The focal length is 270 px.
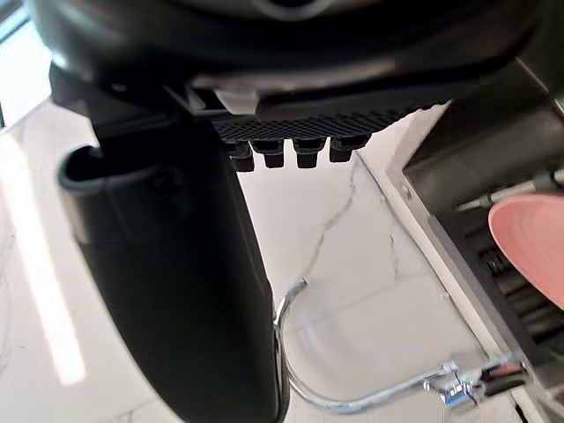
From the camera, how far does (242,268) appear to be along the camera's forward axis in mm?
60

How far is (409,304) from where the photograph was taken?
465 millimetres

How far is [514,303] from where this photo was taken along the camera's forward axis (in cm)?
29.2

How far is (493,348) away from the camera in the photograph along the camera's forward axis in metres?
0.387

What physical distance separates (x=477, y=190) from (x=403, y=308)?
246 millimetres

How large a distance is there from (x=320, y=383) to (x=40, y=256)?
740mm

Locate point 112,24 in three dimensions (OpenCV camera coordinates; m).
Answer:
(-0.026, -0.028, 0.039)

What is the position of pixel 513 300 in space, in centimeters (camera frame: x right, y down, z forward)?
(25.1, 9.4, 29.2)

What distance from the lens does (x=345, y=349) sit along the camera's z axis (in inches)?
18.82

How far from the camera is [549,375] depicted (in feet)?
0.892

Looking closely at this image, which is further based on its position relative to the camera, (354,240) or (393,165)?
(354,240)

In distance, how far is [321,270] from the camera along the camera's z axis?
0.508 metres

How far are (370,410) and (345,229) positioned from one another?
1.019ft

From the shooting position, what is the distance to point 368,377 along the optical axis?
46.2 cm

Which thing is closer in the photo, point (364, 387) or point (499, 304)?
point (499, 304)

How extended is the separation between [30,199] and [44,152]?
5.28 inches

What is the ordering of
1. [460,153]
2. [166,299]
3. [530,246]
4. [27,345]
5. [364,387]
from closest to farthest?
1. [166,299]
2. [530,246]
3. [460,153]
4. [364,387]
5. [27,345]

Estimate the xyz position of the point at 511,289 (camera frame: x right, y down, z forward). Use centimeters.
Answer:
(25.0, 8.3, 29.4)

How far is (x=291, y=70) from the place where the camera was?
4.8 centimetres

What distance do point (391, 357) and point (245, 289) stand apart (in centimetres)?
49.7

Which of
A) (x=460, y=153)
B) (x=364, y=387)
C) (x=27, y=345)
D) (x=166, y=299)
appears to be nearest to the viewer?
(x=166, y=299)

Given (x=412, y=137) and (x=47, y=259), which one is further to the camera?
(x=47, y=259)

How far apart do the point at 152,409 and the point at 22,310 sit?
1.444 feet
